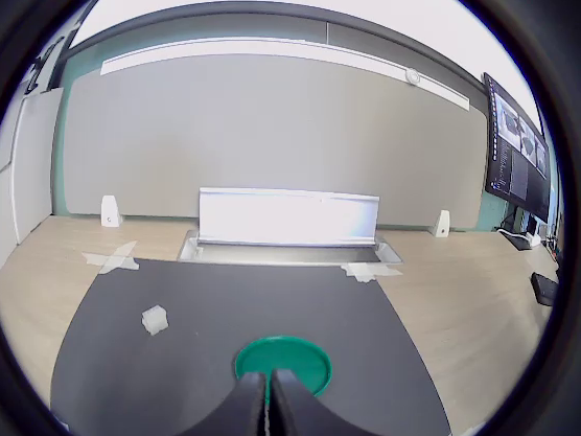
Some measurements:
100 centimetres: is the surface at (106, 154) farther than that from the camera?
No
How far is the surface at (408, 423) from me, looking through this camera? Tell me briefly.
Approximately 15.5 centimetres.
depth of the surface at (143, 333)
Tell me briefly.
Looks like 24.5 centimetres.
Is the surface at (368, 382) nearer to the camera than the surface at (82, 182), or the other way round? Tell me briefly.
Pretty sure it's the surface at (368, 382).
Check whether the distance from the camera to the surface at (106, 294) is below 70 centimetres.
Yes
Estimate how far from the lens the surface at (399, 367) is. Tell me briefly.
That's 23.3 centimetres.
